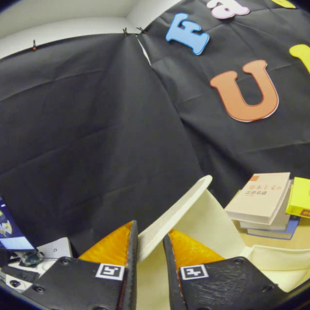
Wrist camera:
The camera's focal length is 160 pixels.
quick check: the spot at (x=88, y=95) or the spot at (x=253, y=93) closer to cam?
The spot at (x=253, y=93).
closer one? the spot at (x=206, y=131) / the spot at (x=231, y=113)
The spot at (x=231, y=113).
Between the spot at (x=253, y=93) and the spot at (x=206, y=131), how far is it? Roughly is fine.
Roughly 0.37 m.
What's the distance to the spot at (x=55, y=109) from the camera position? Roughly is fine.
Roughly 0.65 m.
